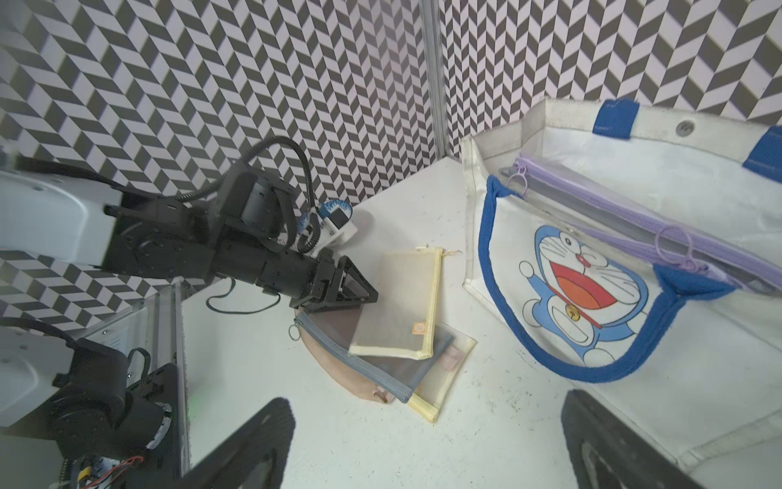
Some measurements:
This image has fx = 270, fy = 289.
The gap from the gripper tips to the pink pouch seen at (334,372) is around 33.8 cm.
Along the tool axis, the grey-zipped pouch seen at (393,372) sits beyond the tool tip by 21.1 cm.
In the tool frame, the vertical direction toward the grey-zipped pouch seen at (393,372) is down.
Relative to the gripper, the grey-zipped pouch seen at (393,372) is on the left.
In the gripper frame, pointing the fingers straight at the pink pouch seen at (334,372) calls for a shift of 11.7 cm to the left and 22.9 cm down.
